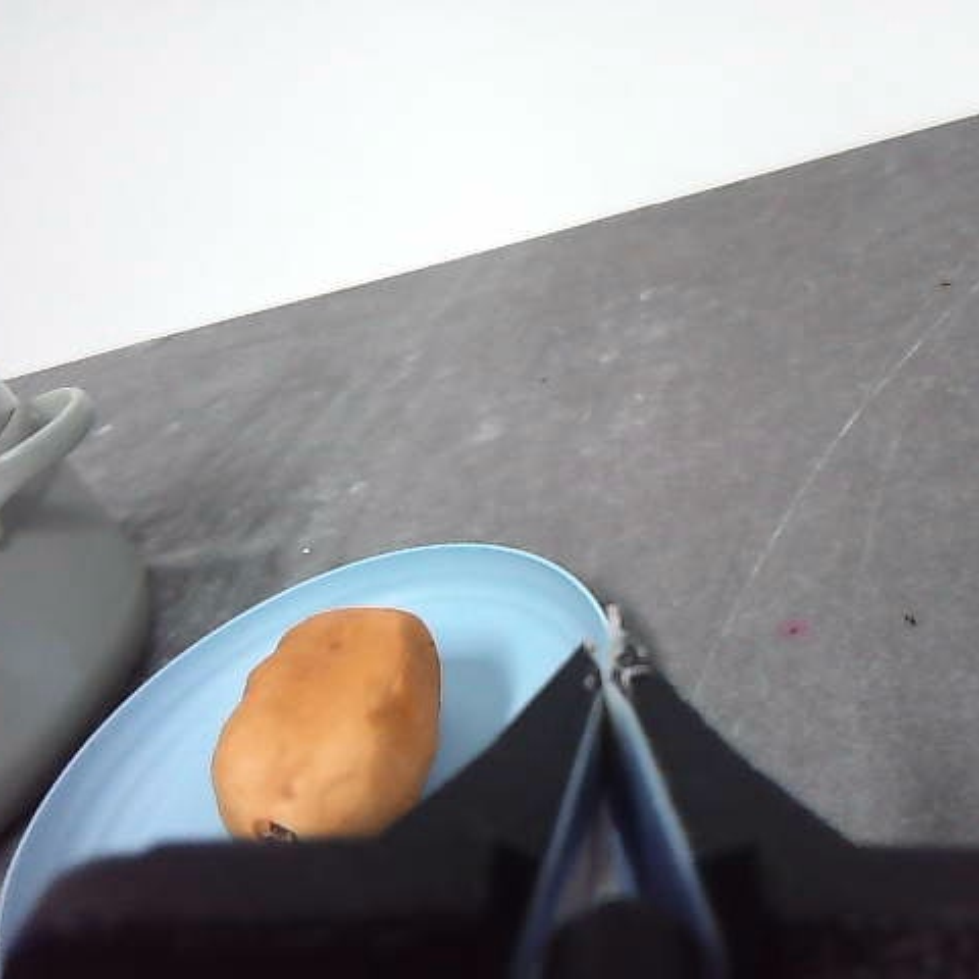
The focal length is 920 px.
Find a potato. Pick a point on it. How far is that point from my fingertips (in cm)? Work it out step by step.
Where the fingertips would meet: at (606, 664), depth ≈ 13.4 cm
Potato: at (333, 720), depth ≈ 25.4 cm
Ahead = object depth − fingertip depth = 25.4 − 13.4 = 12.0 cm
Right of the fingertips ≈ -7.6 cm
Down from the fingertips ≈ 3.9 cm
Straight-line distance = √(ahead² + right² + down²) = √(12.0² + (-7.6)² + 3.9²) = 14.7 cm
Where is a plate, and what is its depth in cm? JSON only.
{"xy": [510, 600], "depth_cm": 35.1}
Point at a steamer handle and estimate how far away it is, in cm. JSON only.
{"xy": [11, 459], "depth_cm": 30.9}
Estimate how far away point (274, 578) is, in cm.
43.8
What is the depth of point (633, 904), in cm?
8.0
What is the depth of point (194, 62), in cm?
72.9
